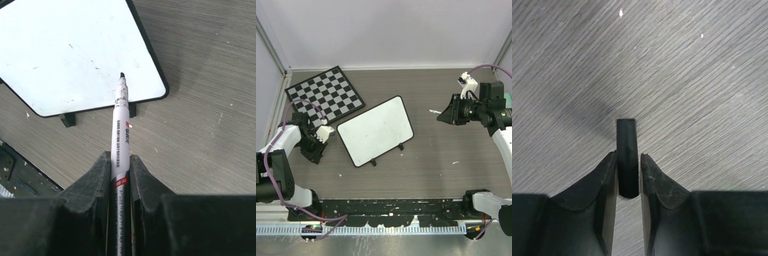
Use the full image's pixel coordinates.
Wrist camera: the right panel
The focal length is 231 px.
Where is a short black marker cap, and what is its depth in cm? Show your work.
Pixel: (626, 139)
Edge pixels: (626, 118), (629, 198)
Size in pixels = √((629 − 626)² + (198 − 118)²) = 80 px
True size ≈ 4.3 cm
Depth = focal length × true size ÷ size in pixels = 231 × 4.3 ÷ 80 = 12.4 cm
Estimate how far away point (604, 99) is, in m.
0.141
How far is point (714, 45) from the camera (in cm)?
12.9
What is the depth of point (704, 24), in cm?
12.1
